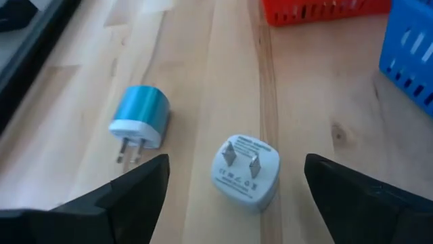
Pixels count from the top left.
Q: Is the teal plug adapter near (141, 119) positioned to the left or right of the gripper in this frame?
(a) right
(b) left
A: b
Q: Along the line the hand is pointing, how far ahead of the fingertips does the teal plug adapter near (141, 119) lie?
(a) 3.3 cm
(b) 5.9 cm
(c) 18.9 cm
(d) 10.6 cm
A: a
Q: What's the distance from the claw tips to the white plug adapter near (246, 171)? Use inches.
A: 0.3 in
